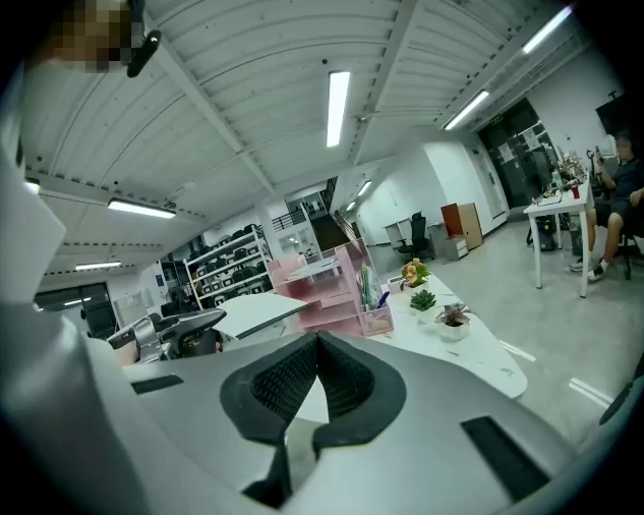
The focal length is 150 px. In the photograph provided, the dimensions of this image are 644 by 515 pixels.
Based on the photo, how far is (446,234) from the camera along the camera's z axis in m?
2.62

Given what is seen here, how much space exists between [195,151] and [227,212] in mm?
1989

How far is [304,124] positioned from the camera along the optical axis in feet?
6.04

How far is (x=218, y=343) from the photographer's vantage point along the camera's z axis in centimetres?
19.7

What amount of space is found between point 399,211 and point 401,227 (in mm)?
622

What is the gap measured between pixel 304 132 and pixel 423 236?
3.06 meters

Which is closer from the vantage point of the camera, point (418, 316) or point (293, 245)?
point (418, 316)

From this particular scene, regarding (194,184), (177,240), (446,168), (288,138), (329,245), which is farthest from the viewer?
(329,245)

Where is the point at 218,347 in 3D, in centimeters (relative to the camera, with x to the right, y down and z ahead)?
(-16.1, 14.1, 19.3)

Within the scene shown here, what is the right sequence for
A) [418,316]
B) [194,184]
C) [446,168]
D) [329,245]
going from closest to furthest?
[418,316], [194,184], [446,168], [329,245]

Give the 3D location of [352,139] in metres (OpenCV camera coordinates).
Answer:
(0.607, -2.312, 2.559)

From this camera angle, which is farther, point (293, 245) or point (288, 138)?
point (293, 245)

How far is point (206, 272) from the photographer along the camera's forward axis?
10.201ft

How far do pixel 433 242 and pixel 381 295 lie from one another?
3.26 m

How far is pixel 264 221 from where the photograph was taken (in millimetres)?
3359

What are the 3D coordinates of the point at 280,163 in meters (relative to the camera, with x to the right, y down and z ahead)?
(-0.798, -1.806, 2.618)

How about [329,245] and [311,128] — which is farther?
[329,245]

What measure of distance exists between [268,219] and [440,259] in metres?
3.87

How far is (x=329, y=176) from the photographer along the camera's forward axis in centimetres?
331.5

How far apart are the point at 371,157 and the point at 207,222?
4465 millimetres

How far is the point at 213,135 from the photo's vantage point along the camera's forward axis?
138.8 cm

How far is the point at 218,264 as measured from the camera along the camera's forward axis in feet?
10.30

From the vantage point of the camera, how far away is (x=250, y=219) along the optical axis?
372.0 cm
